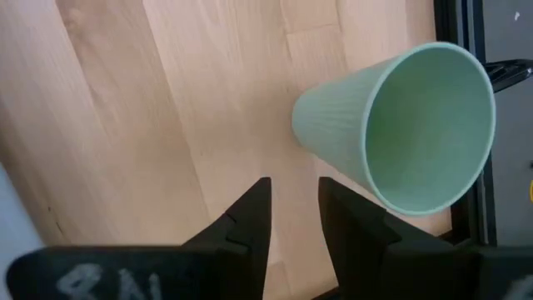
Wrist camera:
Q1. If the gripper closed right now aiming at the handle, on which side of the handle, from the camera's view, would the gripper close, left or right?
A1. Left

Q2. In a horizontally mirrored copy of this shot, the pale green cup sits on which side of the handle, right or left?
A2. Right

Q3. Towing the pale green cup and the handle away from the lens together, is the pale green cup the trailing one?
A3. Yes

Q4. Reading the photo as a north-up map, which of the pale green cup or the handle would you reach first when walking in from its northern edge?
A4. The handle

